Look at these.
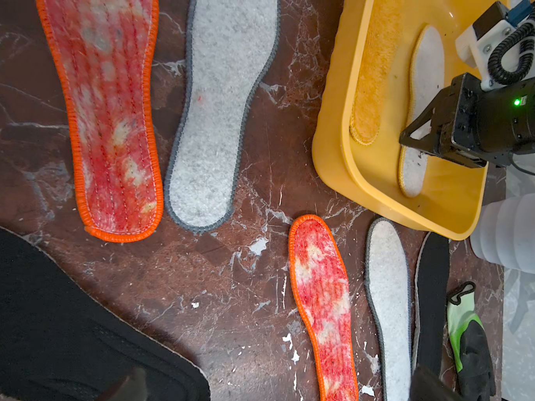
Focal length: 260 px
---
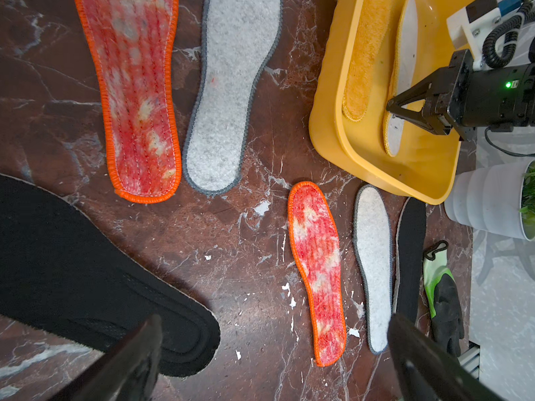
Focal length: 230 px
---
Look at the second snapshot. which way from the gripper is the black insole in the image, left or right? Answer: Left.
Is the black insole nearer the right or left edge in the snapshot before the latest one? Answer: Left.
